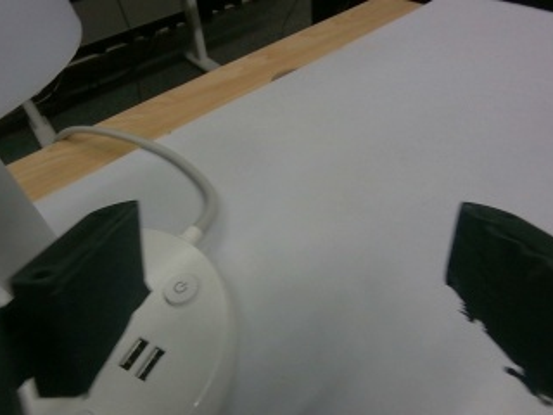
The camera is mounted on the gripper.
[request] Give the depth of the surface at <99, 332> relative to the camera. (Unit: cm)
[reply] 7.1
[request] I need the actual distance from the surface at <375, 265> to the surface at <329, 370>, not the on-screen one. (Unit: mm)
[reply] 64
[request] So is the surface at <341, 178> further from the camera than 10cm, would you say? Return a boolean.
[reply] True
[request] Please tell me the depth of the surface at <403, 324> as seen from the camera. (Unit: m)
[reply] 0.183
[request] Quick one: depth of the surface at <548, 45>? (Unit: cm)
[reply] 36.0
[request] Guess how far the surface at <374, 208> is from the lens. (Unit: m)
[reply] 0.235
